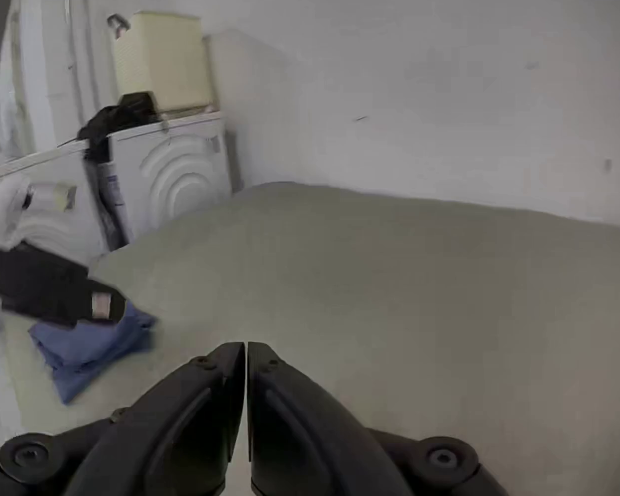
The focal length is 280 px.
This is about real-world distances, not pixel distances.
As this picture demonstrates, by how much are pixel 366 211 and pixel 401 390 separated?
1.960 ft

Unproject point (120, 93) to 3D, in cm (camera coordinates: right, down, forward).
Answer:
(-79.0, -66.8, 89.8)

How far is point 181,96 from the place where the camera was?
3.205 ft

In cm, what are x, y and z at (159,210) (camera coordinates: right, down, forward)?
(-53.5, -13.0, 90.1)

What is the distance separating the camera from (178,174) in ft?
3.110

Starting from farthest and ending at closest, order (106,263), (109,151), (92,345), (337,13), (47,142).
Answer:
(47,142) → (337,13) → (109,151) → (106,263) → (92,345)

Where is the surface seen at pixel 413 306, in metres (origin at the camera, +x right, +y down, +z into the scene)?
(0.171, 0.095, 0.447)

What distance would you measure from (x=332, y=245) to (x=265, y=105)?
0.802m

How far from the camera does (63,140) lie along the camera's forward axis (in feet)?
3.544

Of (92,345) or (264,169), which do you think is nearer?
(92,345)

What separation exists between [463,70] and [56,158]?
1286 mm

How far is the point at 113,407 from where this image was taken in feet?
0.879

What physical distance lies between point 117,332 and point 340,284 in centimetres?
38.3

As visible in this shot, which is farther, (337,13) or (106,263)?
(337,13)

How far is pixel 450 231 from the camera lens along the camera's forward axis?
2.260 feet

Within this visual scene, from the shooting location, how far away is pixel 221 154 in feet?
3.745

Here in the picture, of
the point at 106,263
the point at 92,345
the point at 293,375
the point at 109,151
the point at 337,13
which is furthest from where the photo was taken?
the point at 337,13

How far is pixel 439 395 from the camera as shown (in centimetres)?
29.7

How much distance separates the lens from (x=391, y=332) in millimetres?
399

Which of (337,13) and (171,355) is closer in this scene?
(171,355)

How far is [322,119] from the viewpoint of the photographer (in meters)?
1.038

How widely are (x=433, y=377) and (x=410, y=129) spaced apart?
84.0 cm

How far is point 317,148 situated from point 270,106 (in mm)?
281
